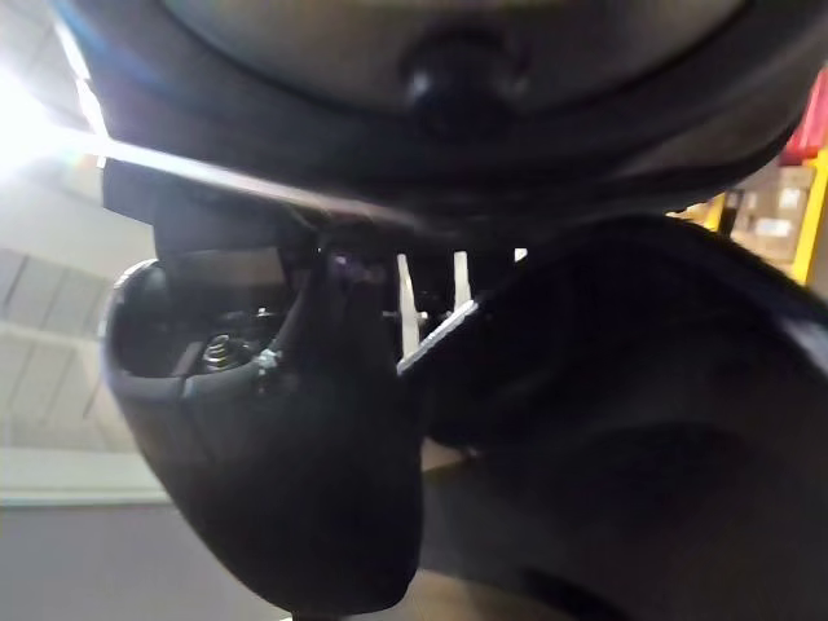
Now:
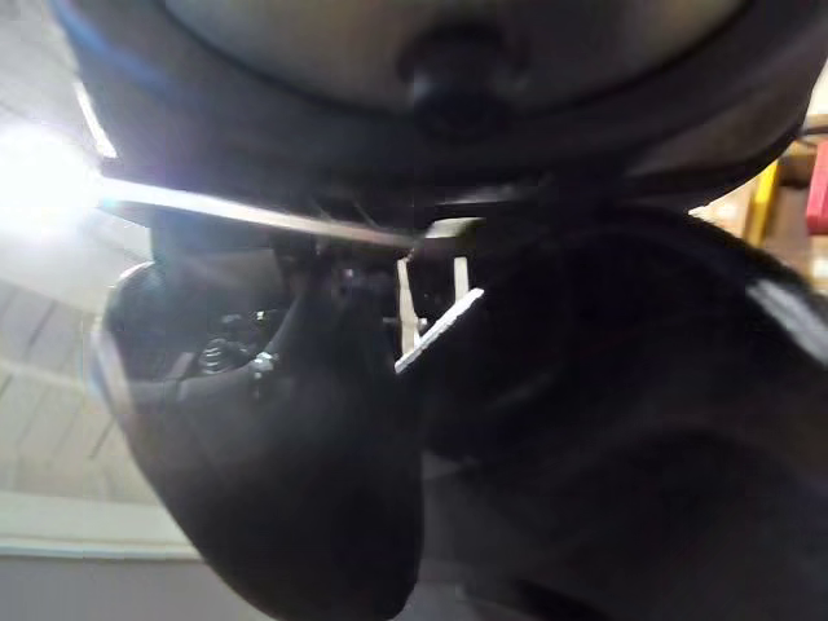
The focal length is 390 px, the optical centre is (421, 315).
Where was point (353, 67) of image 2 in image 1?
on the gripper
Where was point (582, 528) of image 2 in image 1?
moved
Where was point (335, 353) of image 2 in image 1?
on the gripper
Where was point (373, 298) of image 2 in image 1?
on the gripper
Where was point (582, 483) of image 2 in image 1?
moved
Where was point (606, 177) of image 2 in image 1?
on the gripper
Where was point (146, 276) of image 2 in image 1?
on the gripper
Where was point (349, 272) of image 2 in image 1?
moved
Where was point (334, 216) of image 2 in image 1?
moved
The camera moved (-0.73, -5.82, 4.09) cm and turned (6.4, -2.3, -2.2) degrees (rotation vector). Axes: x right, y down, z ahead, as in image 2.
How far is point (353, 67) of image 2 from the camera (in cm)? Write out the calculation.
Match in image 1: it moves with the camera, so can't triangulate
Estimated depth: about 4.5 cm
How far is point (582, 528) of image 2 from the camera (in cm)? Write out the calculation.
Match in image 1: it moved, so can't triangulate
Estimated depth: about 6.4 cm
